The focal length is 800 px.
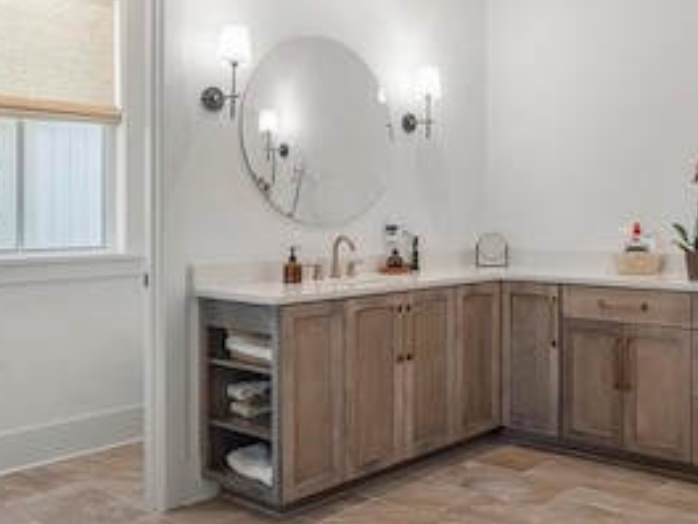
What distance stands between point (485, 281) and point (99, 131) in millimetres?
2260

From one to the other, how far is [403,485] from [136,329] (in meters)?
1.84

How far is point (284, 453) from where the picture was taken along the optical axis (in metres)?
3.34

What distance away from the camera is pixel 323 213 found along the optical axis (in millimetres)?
4087

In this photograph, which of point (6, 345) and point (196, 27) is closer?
point (196, 27)

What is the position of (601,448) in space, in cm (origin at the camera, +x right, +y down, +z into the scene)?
(123, 91, 380)

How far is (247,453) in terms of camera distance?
3596mm

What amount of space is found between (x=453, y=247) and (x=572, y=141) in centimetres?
94

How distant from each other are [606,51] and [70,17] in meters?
2.83

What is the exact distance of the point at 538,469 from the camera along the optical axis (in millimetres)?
3783

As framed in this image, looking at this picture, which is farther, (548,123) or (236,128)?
(548,123)

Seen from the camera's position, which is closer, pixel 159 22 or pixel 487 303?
pixel 159 22

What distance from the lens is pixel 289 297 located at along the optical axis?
3295 millimetres

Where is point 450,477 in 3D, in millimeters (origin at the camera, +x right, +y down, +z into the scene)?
(484, 980, 3745)

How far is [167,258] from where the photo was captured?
3.57 meters

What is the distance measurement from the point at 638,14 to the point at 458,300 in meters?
1.82

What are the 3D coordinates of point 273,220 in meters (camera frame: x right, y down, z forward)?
(-0.32, -0.20, 3.91)

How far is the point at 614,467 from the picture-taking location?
12.3 ft

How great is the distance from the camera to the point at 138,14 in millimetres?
4714

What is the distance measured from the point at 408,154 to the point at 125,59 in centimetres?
160

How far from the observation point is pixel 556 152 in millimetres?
4469
